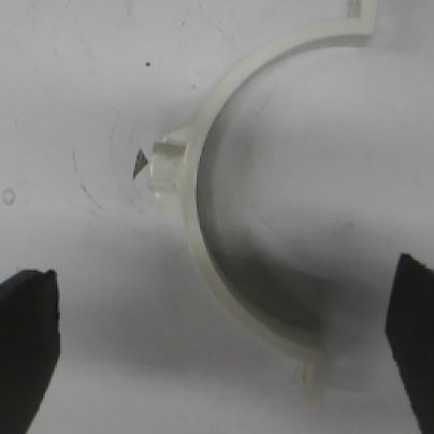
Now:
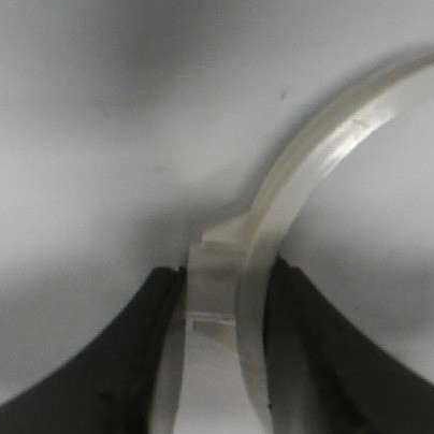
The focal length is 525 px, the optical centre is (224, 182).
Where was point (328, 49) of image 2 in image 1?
out of view
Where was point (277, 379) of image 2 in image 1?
on the gripper
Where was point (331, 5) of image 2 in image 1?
out of view
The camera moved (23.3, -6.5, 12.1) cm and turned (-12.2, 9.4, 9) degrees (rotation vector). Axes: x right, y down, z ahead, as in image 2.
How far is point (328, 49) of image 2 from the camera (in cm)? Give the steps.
In image 1: out of view, so can't triangulate
Estimated depth ≈ 12.3 cm
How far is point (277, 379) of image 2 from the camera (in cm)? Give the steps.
In image 1: it moves with the camera, so can't triangulate
Estimated depth ≈ 10.7 cm
